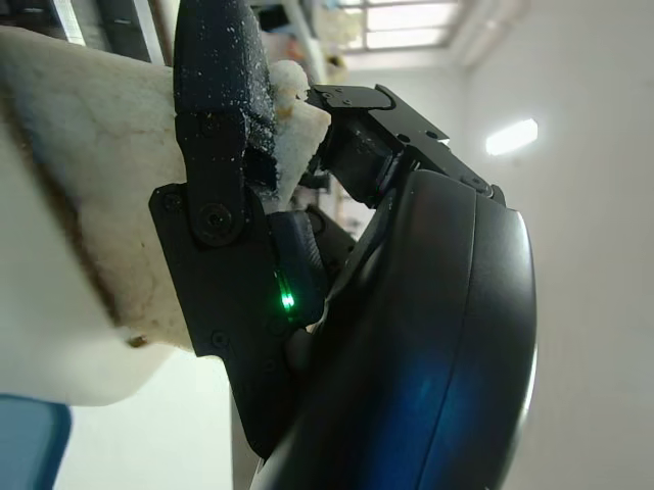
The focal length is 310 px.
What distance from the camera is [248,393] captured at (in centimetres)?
7.4

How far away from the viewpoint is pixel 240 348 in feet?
0.244

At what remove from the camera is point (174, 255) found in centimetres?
7.4

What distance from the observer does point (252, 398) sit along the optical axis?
0.242 feet

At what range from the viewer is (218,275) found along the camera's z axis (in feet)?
0.243
